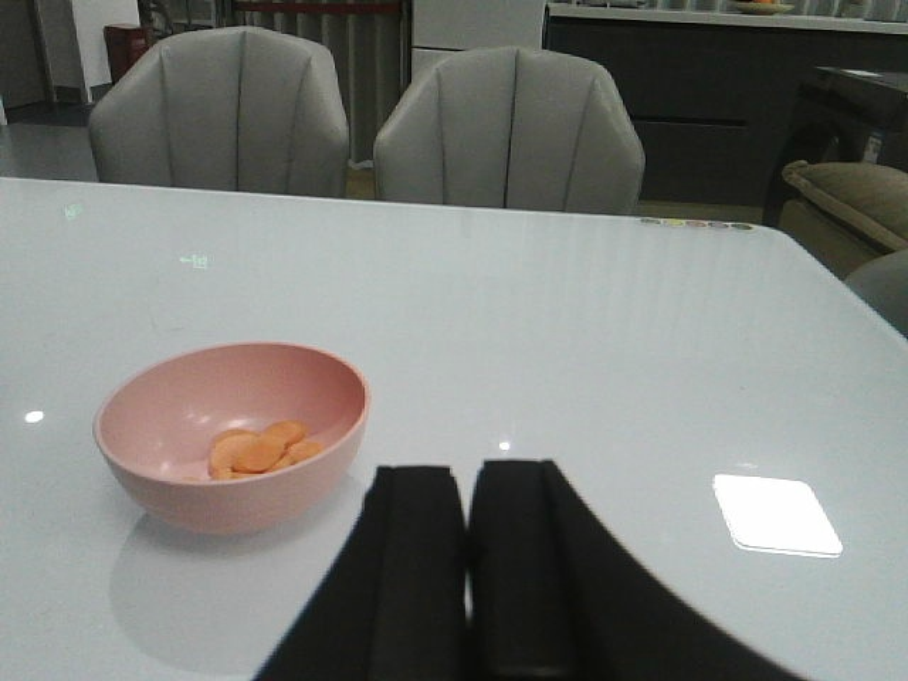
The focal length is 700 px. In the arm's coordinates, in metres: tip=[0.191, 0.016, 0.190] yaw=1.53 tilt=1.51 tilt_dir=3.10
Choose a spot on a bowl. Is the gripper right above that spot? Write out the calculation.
Bowl: at (159, 422)
Going straight down, the gripper lands: below the picture
Error right in the picture ≈ -0.159 m
Error up in the picture ≈ 0.222 m
Picture right, in the arm's axes = (cos(yaw), sin(yaw)) = (cos(1.53), sin(1.53)) = (0.041, 0.999)
Picture up, in the arm's axes = (-sin(yaw), cos(yaw)) = (-0.999, 0.041)
Move = error right × picture right + error up × picture up = -0.159 × (0.041, 0.999) + 0.222 × (-0.999, 0.041) = (-0.228, -0.150) m
Target = tip + move = (0.191, 0.016) + (-0.228, -0.150) = (-0.037, -0.134) m
Length of the move = √((-0.228)² + (-0.150)²) = 0.273 m
Lined up (within 0.02 m)? 0.273 ≥ 0.02, so no
